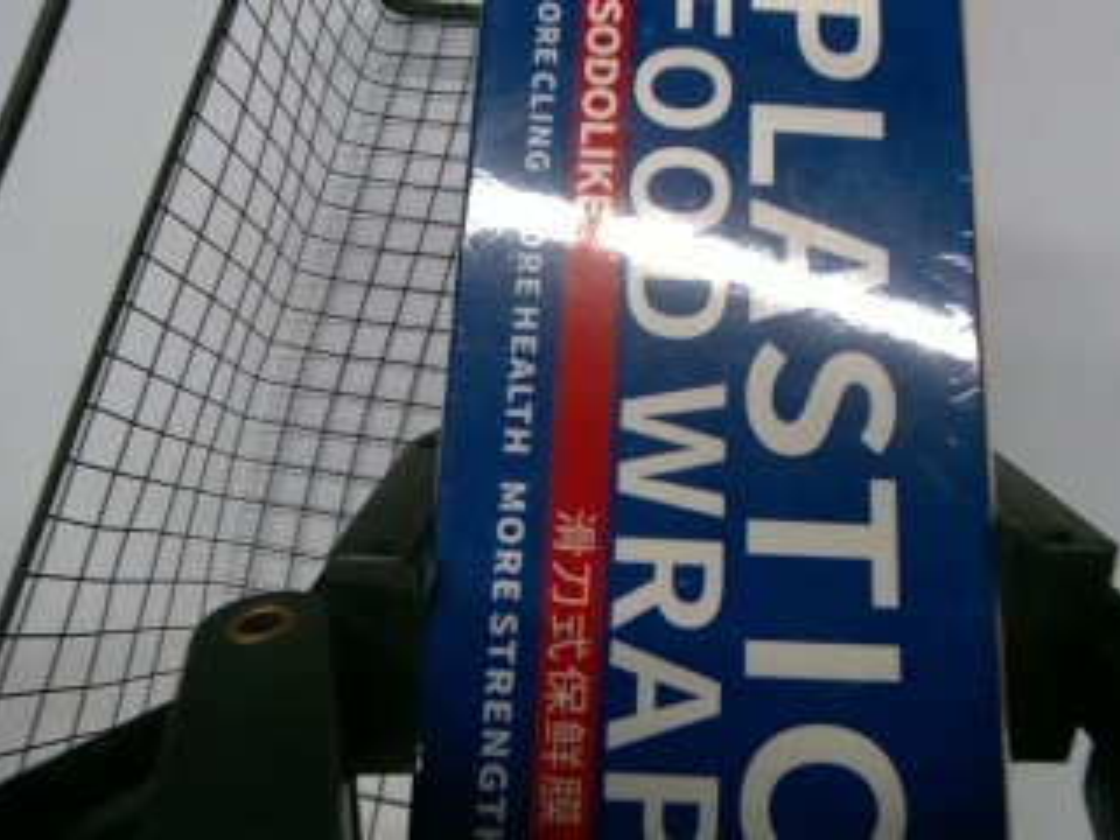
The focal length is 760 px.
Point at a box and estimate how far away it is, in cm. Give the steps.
Location: (712, 659)
Opposite edges: (446, 420), (981, 420)
Size in the image = 981 - 446 = 535 px
Actual size: about 4.4 cm
Distance = focal length * actual size / size in the image = 760 * 4.4 / 535 = 6.3 cm
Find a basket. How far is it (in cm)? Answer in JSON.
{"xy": [260, 393], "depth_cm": 25.2}
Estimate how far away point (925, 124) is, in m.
0.07
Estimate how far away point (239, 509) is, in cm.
24.3
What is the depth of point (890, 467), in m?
0.06
